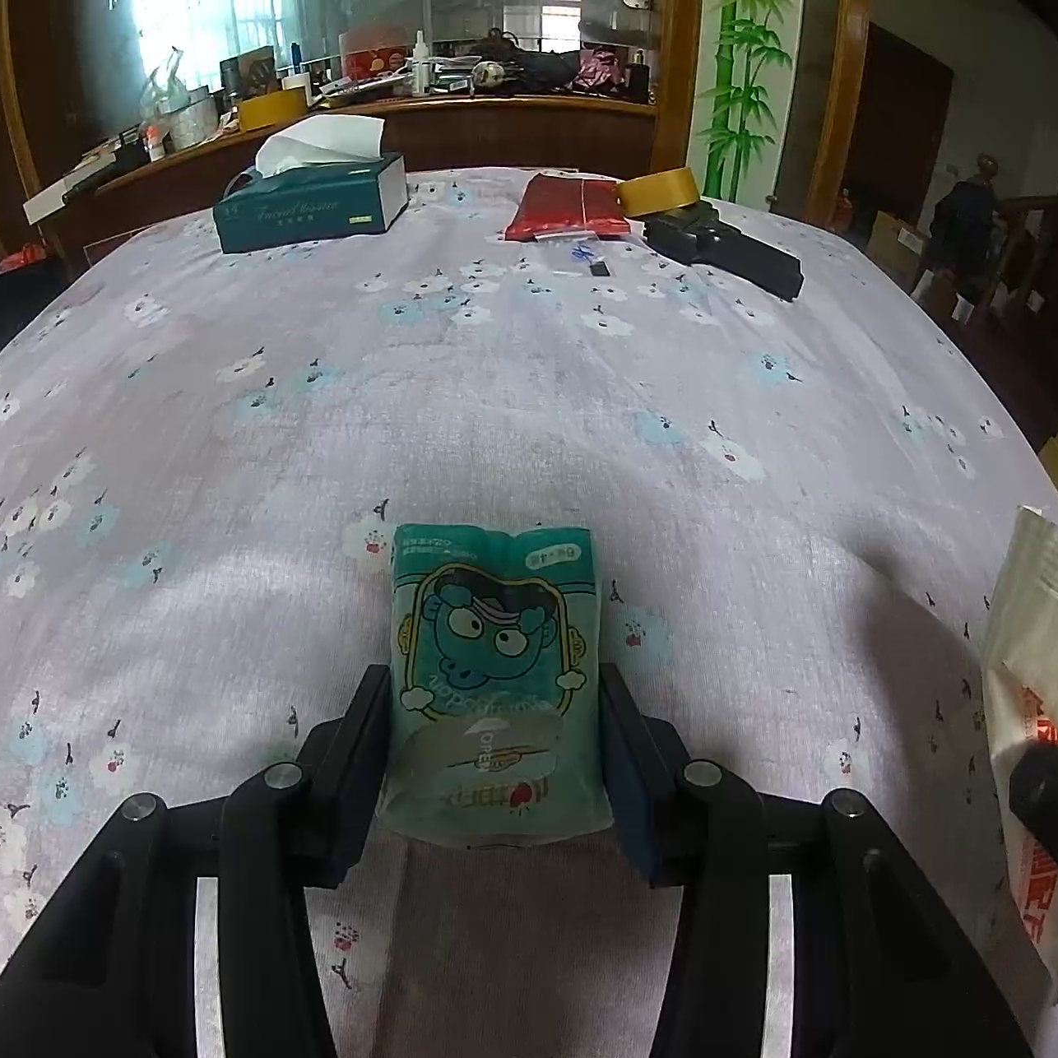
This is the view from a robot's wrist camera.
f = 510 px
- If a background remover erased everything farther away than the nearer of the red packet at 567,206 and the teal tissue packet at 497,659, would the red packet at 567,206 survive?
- no
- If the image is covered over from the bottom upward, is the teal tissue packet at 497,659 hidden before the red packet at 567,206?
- yes
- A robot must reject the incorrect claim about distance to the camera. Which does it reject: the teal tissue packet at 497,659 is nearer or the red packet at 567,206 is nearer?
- the red packet is nearer
